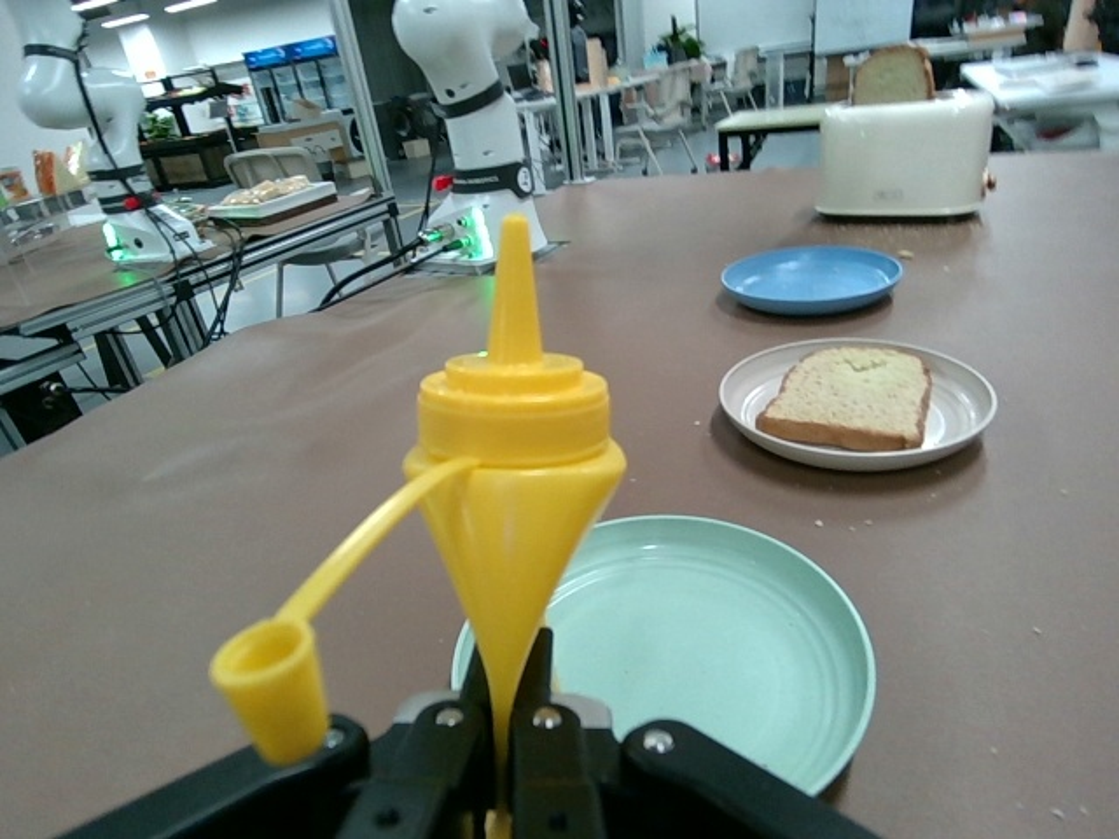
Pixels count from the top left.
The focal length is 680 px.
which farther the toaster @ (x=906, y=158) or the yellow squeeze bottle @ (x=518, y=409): The toaster
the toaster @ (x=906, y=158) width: 0.154 metres
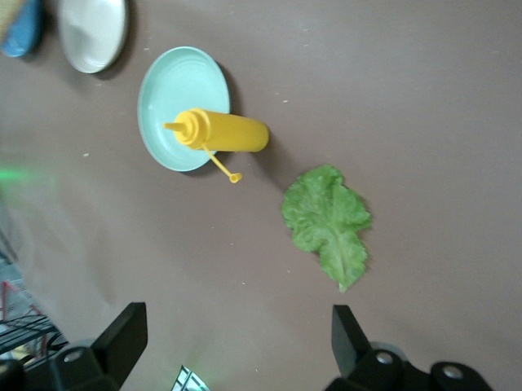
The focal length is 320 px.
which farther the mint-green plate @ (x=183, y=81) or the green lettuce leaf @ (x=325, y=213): The mint-green plate
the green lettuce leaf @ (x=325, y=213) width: 0.138 metres
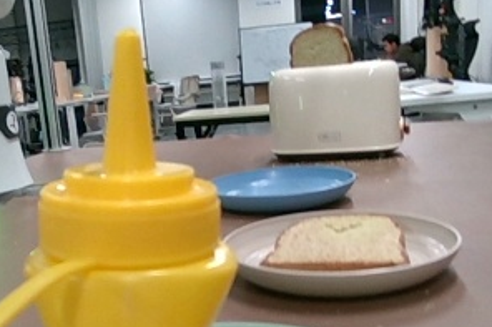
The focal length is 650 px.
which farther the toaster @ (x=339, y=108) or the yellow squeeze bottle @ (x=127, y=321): The toaster
